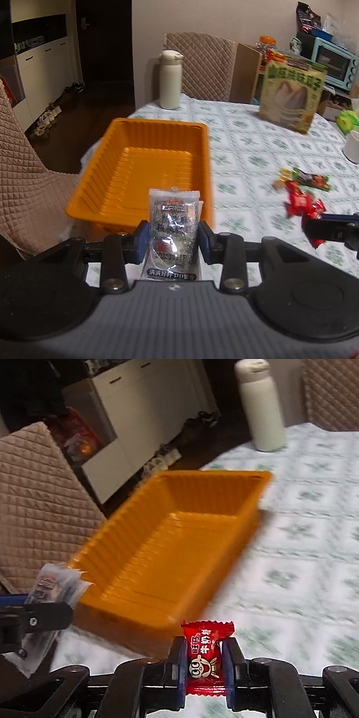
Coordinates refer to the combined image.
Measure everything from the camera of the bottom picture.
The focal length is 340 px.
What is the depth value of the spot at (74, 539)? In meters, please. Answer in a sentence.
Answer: The depth is 1.059 m.
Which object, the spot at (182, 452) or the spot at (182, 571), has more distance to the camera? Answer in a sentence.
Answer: The spot at (182, 452) is more distant.
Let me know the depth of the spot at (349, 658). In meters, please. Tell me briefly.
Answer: About 0.272 m from the camera.
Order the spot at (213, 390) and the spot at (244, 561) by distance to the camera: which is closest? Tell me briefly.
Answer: Looks like the spot at (244, 561).
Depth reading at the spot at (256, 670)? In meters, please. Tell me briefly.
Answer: About 0.093 m.
